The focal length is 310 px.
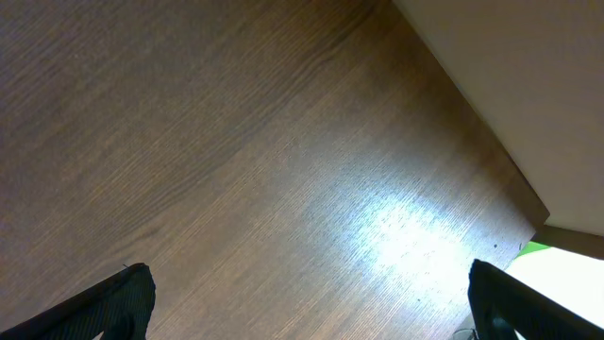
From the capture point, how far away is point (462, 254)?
0.417 m

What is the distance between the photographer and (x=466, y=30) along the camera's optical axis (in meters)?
0.327

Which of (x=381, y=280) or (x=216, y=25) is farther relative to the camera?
(x=381, y=280)

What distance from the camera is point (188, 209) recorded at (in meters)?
0.329

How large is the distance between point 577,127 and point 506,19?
13.4 centimetres

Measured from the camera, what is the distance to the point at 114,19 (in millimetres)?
301

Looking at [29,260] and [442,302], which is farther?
[442,302]

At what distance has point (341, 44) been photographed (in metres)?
0.358

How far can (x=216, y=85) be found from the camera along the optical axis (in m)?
0.328

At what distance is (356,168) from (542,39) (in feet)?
0.703

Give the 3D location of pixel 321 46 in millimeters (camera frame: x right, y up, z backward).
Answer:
(25, 141, -353)

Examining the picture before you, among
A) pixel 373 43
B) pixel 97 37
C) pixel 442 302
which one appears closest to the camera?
pixel 97 37

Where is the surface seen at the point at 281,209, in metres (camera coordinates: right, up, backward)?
(-0.020, -0.046, -0.353)

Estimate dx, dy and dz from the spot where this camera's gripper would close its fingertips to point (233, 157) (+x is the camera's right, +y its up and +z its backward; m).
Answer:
(-0.072, 0.048, -0.242)

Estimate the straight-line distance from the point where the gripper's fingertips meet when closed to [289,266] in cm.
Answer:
27.7

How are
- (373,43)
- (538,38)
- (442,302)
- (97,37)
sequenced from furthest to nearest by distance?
(442,302) > (373,43) > (97,37) > (538,38)

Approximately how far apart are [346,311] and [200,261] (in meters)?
0.190

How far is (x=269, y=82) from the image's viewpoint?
13.42 inches

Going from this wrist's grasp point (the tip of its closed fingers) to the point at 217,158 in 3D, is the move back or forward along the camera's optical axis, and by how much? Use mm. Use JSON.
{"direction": "forward", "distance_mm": 238}

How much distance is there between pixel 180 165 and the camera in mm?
324

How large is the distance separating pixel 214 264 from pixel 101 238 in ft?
0.385

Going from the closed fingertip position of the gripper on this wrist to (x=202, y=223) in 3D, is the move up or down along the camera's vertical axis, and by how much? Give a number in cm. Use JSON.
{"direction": "down", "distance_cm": 2.5}

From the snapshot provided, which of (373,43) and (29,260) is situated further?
(373,43)

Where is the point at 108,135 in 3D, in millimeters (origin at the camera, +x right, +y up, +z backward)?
(-192, 33, -306)

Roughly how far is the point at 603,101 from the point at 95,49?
47.8cm

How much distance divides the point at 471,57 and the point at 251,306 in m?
0.382

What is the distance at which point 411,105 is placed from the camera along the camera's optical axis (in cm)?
38.5
